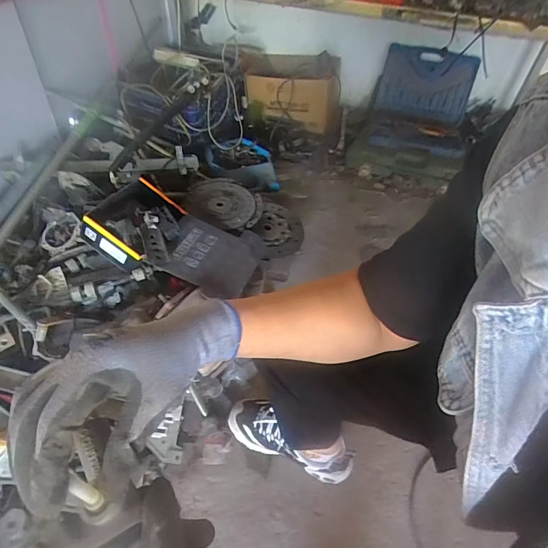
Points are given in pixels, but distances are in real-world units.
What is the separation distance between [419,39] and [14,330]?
1743 mm

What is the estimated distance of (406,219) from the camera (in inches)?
53.66

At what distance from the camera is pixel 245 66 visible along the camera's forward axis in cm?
156.7

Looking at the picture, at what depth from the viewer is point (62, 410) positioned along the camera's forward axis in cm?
23.0

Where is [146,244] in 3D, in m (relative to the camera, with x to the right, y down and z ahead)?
(-0.309, -0.072, 0.937)

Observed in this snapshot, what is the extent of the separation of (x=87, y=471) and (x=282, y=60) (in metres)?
1.700

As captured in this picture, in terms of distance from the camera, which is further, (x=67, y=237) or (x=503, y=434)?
(x=67, y=237)

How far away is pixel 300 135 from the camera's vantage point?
5.249 ft

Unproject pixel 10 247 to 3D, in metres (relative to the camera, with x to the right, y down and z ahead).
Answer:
(-0.673, -0.067, 0.986)

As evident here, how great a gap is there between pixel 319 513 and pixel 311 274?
0.655 metres

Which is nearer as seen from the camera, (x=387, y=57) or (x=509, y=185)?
(x=509, y=185)

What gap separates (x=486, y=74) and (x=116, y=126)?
1413 mm

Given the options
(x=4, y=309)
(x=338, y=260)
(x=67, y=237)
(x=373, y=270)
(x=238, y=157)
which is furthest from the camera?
(x=238, y=157)

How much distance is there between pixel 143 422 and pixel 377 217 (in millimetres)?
1266

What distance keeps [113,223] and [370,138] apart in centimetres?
111.7

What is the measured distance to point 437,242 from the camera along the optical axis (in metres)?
0.401

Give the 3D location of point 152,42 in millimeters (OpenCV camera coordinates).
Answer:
(-536, -1023, 1707)

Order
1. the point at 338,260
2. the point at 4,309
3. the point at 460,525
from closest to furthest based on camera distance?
1. the point at 460,525
2. the point at 4,309
3. the point at 338,260

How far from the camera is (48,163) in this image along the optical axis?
114.1 centimetres

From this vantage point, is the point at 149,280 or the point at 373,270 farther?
the point at 149,280

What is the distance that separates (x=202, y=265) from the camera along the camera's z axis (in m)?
0.949

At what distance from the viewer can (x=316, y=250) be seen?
1222 mm

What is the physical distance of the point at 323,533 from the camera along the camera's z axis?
72.7 cm
